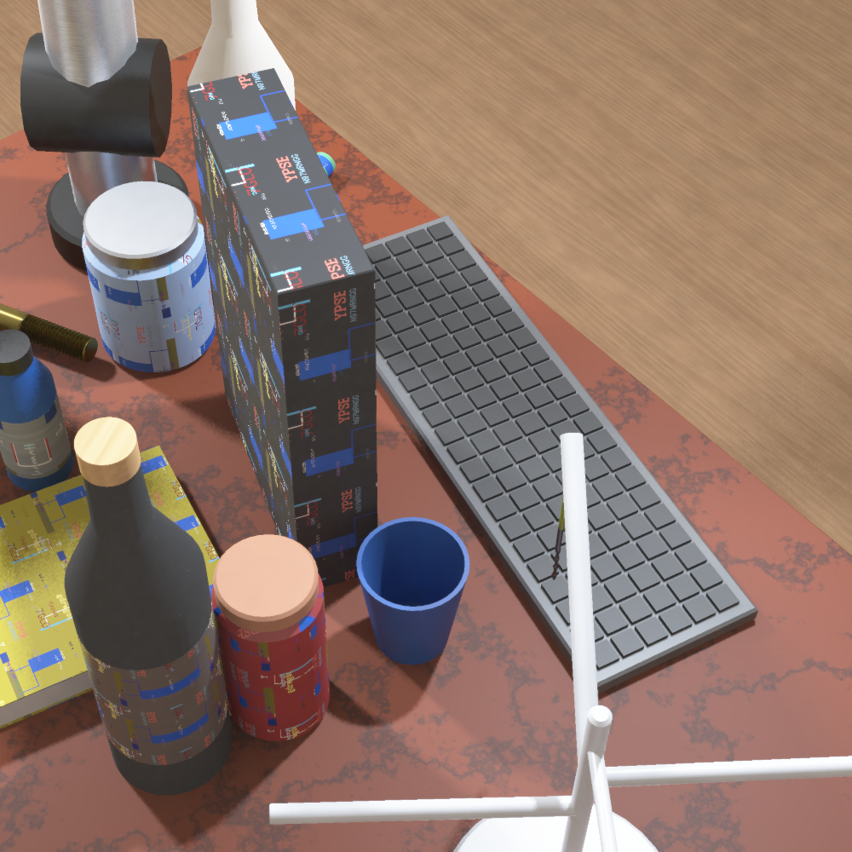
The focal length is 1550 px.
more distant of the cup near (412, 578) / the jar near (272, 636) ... cup
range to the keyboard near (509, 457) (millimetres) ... 1117
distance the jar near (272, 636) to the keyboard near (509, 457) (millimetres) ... 289
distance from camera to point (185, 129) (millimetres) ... 1363
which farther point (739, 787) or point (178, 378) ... point (178, 378)
